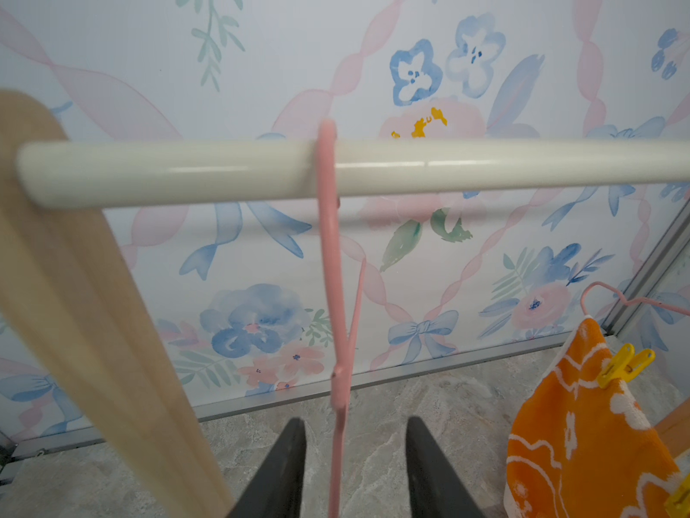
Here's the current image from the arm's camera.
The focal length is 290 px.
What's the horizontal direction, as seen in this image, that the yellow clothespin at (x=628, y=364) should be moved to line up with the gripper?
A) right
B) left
B

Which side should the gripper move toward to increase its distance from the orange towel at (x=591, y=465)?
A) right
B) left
B

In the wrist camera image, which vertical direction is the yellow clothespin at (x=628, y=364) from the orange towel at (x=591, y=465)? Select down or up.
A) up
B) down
A

